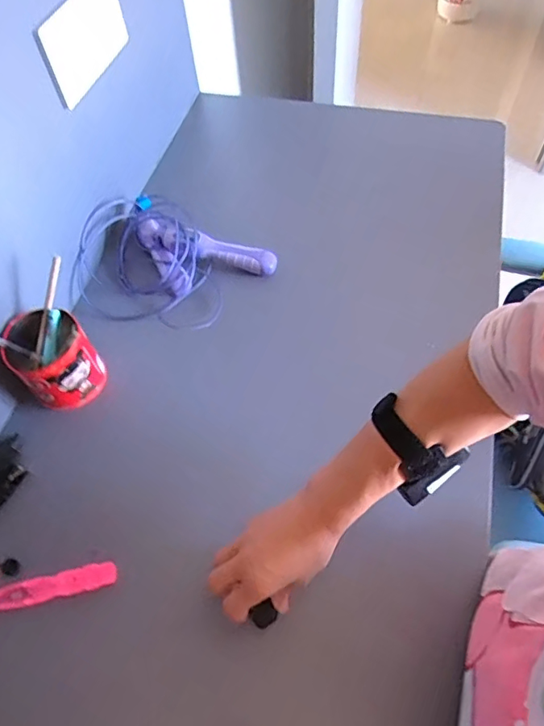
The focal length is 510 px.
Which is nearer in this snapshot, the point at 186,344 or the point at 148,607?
the point at 148,607

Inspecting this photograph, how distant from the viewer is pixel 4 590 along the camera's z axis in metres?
0.518

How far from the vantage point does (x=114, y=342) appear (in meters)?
0.689

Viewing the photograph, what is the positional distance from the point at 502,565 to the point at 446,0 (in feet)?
7.825

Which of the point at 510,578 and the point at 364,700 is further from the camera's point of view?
the point at 364,700

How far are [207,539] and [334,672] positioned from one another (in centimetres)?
21.7

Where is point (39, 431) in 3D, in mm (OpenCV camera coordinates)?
(-283, 84, 625)

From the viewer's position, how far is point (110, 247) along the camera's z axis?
76.7cm

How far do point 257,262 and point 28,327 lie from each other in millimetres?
308

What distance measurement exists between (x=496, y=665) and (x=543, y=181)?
201.2 centimetres

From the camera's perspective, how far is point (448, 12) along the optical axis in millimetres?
2158

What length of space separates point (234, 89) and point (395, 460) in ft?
4.305

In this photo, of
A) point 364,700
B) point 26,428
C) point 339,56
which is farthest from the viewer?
point 339,56

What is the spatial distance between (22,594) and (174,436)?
0.243 meters

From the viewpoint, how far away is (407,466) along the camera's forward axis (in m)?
0.412

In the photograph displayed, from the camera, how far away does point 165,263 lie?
2.408 ft

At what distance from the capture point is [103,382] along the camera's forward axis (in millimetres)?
656

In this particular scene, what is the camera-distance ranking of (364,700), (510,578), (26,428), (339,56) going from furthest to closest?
(339,56) > (26,428) > (364,700) > (510,578)

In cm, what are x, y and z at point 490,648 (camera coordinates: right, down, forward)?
(16.5, 21.6, 38.5)

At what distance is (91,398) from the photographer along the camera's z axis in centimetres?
64.9

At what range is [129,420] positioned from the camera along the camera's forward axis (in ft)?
2.140

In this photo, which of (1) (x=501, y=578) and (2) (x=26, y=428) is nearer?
(1) (x=501, y=578)

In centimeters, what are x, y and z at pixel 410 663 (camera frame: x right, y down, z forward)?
(13.9, 30.0, 50.8)
